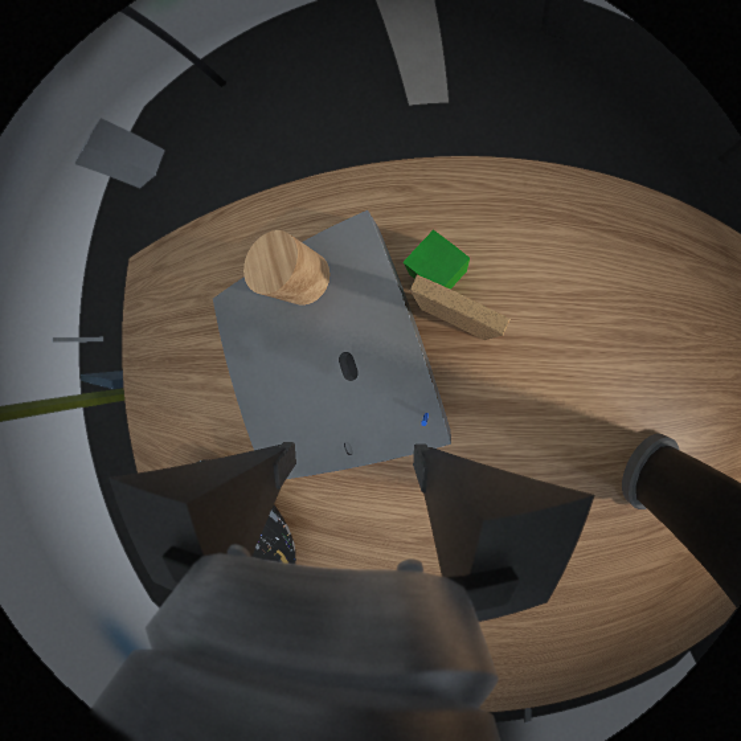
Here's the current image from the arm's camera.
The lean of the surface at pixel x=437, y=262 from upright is 90°.
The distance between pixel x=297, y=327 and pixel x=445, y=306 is 13.9 cm.
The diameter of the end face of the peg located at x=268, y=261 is 5.1 cm.
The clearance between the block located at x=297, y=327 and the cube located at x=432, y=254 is 1.1 cm.
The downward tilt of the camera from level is 74°.
